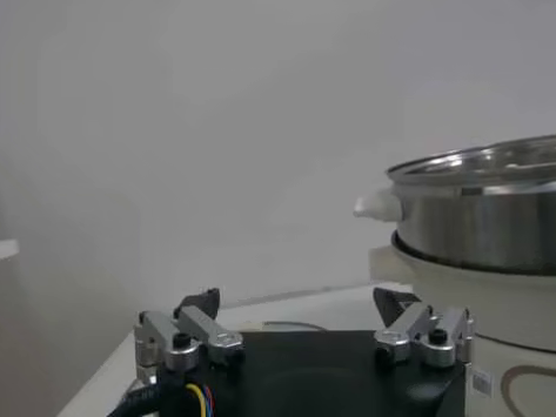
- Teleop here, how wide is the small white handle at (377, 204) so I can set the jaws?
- 1.7in
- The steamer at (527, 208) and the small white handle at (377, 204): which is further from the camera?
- The small white handle
